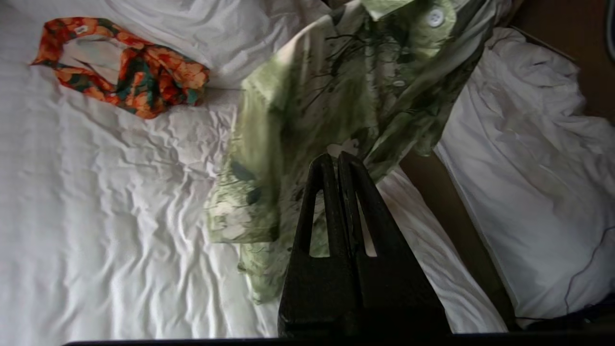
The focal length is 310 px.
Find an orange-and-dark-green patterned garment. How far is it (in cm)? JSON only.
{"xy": [130, 76], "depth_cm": 82.7}
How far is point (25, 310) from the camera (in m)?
0.52
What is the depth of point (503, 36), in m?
1.84
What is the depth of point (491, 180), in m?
1.31
